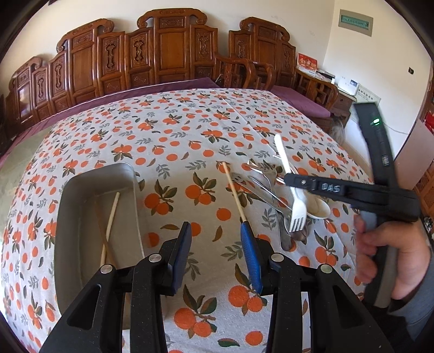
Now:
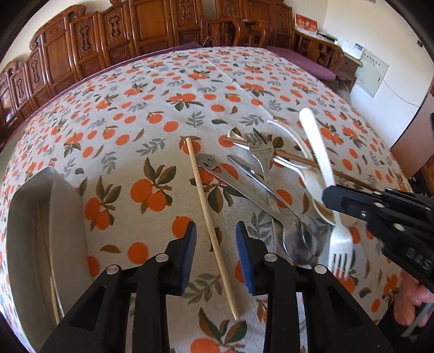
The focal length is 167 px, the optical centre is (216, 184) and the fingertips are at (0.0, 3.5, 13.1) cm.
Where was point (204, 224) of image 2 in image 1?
[237, 213]
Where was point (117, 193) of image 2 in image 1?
[174, 192]
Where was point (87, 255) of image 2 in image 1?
[148, 232]
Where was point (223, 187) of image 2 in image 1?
[246, 193]
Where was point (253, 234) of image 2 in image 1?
[266, 220]
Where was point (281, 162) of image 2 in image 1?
[281, 180]
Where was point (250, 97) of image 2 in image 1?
[260, 137]
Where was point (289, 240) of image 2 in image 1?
[287, 224]
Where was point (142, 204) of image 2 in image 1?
[195, 200]
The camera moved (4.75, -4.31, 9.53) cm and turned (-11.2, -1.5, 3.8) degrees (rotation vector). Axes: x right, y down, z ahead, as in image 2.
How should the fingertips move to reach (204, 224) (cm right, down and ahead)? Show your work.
Same point in image 1: (237, 213)
Lens distortion: small
With the camera's turn undone = (237, 213) rotated by (11.2, 1.5, -3.8) degrees = (242, 179)
Shift in y = 179 - 224 = -45 px
Pixels from centre = 179 - 184 = -5 px
Depth = (focal length × move down - pixels from centre × move ahead) / shift = (167 × (-4.31) - (-5) × 9.53) / (-45) = (-719.77 - (-47.65)) / (-45) = -672.12 / (-45) = 14.9 cm
Right of the camera = (x - centre x) × depth / focal length = (204 - 216) × 14.9 / 167 = -1.1 cm
Down from the camera = (y - centre y) × depth / focal length = (224 - 184) × 14.9 / 167 = 3.6 cm
From the fingertips = (right, down, depth) - fingertips = (-1.1, 3.6, 14.9) - (0.0, 3.5, 13.1) = (-1.1, 0.1, 1.8) cm
Is that point where the fingertips would close? no
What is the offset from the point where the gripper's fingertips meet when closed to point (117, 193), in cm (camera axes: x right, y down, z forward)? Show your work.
Same point in image 1: (174, 192)
Lens distortion: too large to triangulate
Depth ≈ 15.8 cm
Right of the camera ≈ -10.7 cm
Down from the camera ≈ 0.9 cm
From the fingertips = (right, down, depth) - fingertips = (-10.7, 0.9, 15.8) - (0.0, 3.5, 13.1) = (-10.7, -2.6, 2.7) cm
Is that point where the fingertips would close? no
